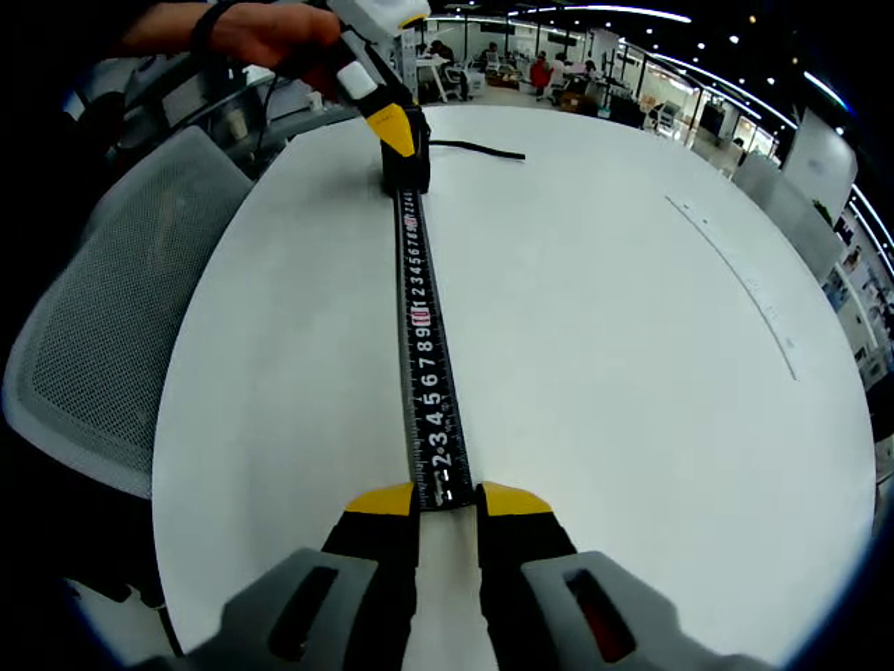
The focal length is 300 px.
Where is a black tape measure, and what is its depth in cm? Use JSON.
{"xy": [436, 439], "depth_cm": 12.6}
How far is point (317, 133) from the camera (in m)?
0.440
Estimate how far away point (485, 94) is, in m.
3.519
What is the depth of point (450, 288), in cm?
19.2
